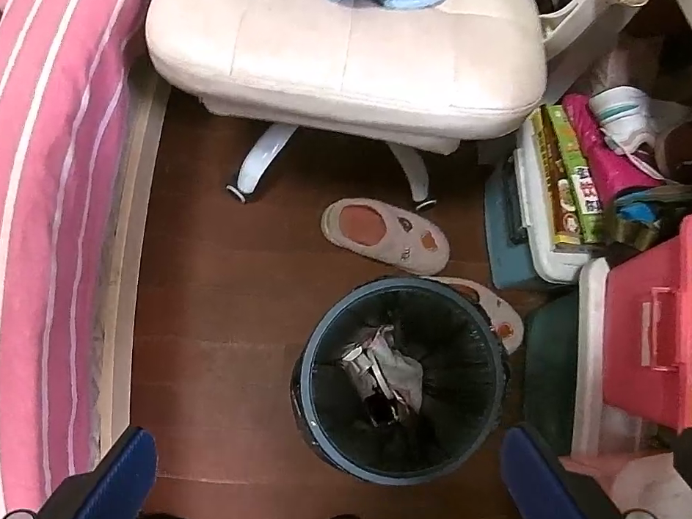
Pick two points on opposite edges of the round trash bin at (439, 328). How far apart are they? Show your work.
Actual span ≈ 27.1 cm
Edges: (339, 467), (464, 297)
Span in pixels = sqrt((464 - 339)^2 + (467 - 297)^2) = 211 px
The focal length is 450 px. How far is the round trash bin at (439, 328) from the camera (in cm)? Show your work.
Distance from the camera = focal length * actual span / span in pixels = 450 * 27.1 / 211 = 57.8 cm
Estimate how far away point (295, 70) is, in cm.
43.9
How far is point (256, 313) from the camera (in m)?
0.864
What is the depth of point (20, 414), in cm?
36.3
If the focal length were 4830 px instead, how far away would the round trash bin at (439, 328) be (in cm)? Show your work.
Distance from the camera = focal length * actual span / span in pixels = 4830 * 27.1 / 211 = 620.3 cm
